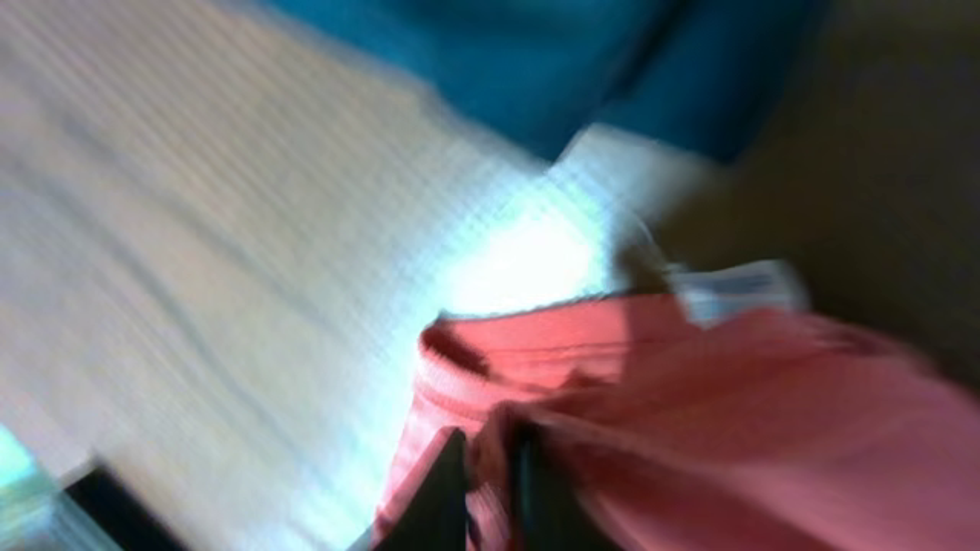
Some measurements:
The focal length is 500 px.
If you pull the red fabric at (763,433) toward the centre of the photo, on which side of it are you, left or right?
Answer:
left
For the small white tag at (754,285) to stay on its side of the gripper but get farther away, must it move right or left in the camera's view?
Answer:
right
